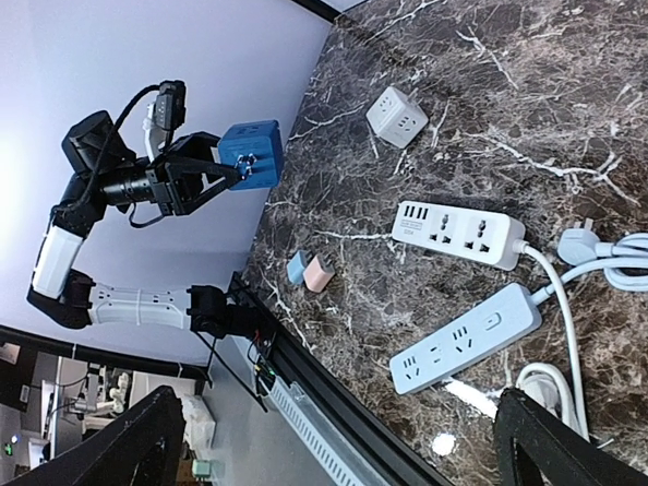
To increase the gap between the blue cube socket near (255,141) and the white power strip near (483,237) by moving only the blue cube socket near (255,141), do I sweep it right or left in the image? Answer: Left
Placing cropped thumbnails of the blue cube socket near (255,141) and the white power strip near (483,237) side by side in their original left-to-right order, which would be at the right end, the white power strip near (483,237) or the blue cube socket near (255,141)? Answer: The white power strip
